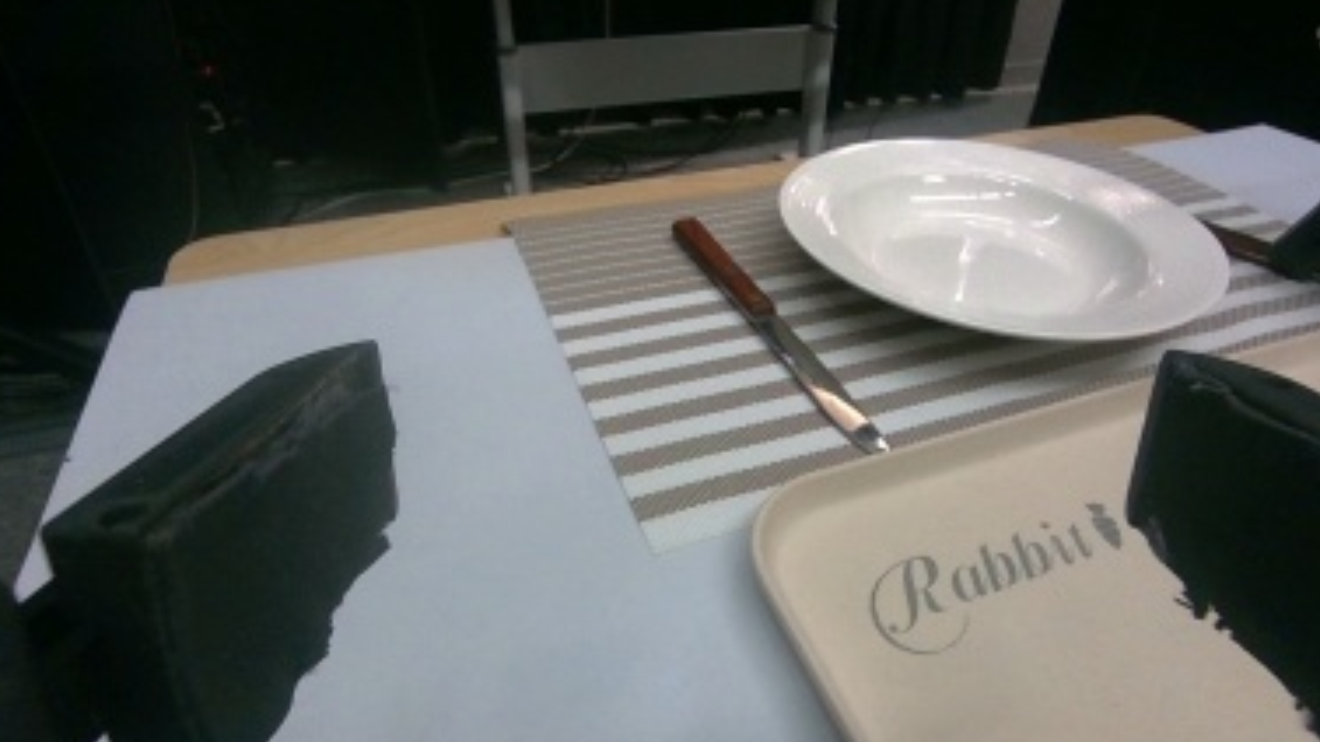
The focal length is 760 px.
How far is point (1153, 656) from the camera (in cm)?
22.1
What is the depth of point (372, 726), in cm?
20.2
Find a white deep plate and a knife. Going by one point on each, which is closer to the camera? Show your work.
White deep plate: at (996, 236), depth ≈ 42.5 cm
Knife: at (754, 302), depth ≈ 36.0 cm
Depths: 36.0 < 42.5
Closer to the camera: knife
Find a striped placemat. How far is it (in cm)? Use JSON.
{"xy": [712, 428], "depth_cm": 30.1}
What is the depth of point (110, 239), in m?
1.195
